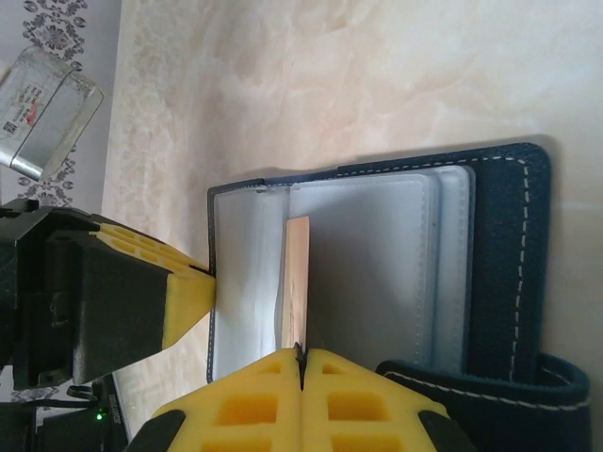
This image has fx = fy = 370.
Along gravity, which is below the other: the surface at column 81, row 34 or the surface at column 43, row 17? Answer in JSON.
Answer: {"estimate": "surface at column 81, row 34"}
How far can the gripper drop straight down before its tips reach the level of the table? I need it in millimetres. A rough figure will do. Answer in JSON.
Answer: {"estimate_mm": 23}
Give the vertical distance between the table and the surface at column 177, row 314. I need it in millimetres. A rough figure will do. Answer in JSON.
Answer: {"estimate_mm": 27}
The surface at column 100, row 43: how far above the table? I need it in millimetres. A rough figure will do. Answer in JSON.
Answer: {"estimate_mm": 16}
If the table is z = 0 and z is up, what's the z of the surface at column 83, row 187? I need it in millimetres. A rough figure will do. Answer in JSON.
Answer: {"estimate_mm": 17}
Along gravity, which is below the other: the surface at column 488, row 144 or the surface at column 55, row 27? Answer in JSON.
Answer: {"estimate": "surface at column 488, row 144"}
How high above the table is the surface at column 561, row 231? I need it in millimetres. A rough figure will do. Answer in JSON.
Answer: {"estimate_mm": 0}
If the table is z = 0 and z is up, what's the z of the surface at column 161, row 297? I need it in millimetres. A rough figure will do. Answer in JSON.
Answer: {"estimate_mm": 35}
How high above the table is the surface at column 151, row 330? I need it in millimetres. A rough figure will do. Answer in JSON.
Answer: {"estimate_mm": 37}
